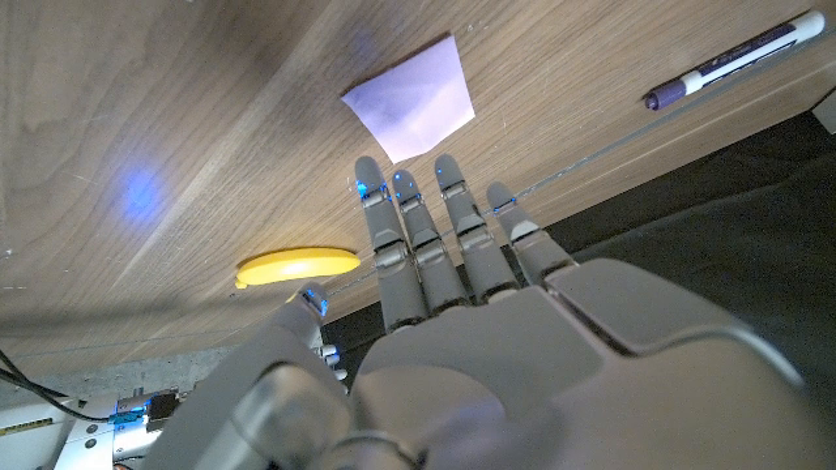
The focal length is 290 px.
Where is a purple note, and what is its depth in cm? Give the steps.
Pixel: (412, 101)
Endpoints: (370, 131), (464, 77)
Size in the image = √((464 − 370)² + (131 − 77)²) = 108 px
Actual size ≈ 7.4 cm
Distance from the camera = focal length × actual size ÷ size in the image = 290 × 7.4 ÷ 108 = 19.9 cm
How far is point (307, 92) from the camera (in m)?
0.18
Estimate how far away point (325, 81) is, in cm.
17.5
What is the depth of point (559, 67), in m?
0.22
